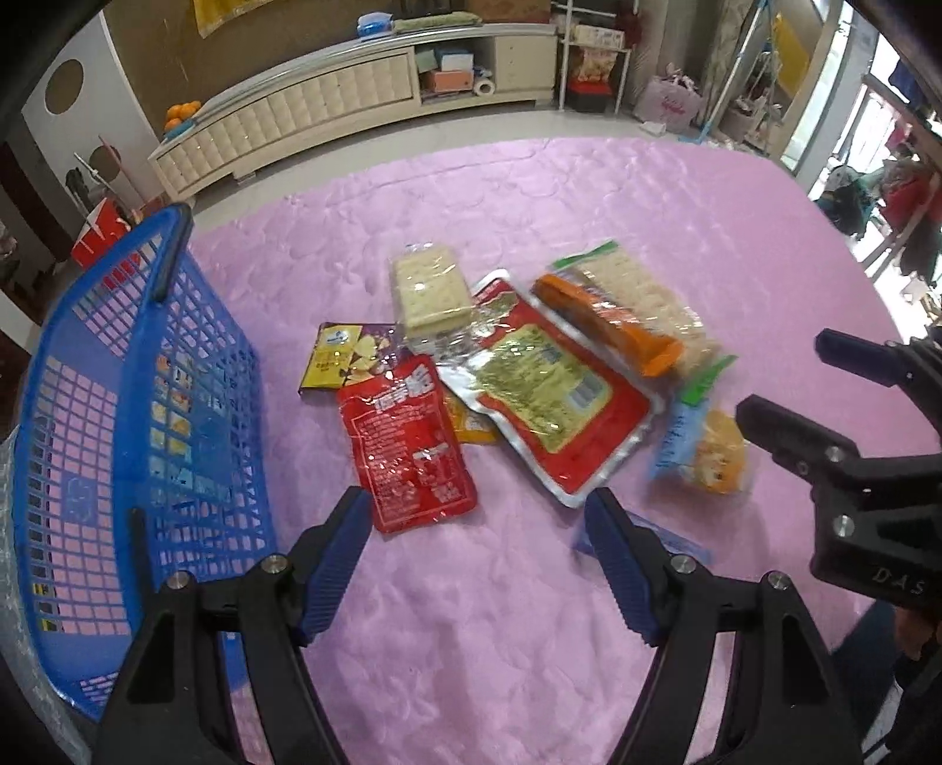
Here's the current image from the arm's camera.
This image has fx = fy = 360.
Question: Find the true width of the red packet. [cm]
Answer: 5.3

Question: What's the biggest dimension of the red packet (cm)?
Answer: 8.2

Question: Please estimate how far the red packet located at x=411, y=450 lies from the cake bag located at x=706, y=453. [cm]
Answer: 15.3

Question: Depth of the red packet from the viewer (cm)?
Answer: 17.6

